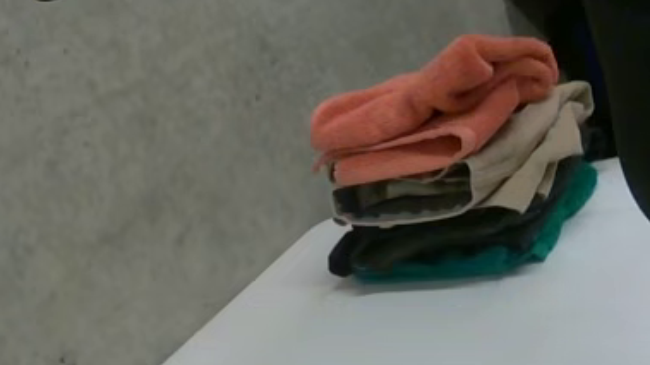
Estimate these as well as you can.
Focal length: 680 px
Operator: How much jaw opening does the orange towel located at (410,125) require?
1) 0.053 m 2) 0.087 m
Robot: 2
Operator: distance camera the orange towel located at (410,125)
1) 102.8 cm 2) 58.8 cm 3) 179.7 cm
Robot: 2
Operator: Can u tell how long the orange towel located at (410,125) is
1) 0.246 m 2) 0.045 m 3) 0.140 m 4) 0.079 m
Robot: 1
